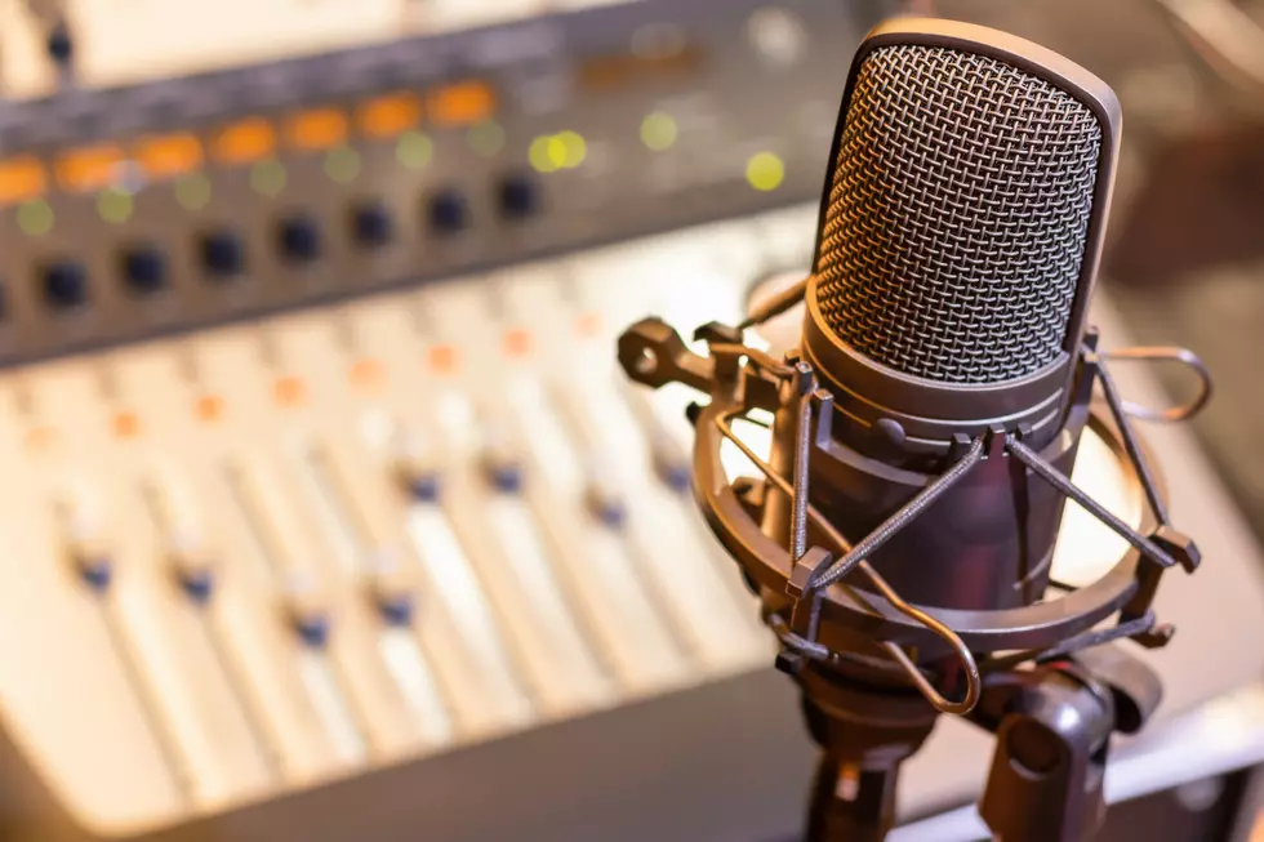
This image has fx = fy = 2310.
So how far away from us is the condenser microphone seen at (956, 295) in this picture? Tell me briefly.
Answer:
Looks like 422 millimeters.
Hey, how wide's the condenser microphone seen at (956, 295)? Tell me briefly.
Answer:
Close to 52 millimeters.
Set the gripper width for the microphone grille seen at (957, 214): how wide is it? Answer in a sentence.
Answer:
It measures about 47 millimeters.
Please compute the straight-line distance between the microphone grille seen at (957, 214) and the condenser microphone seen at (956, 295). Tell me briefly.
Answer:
About 16 millimeters.
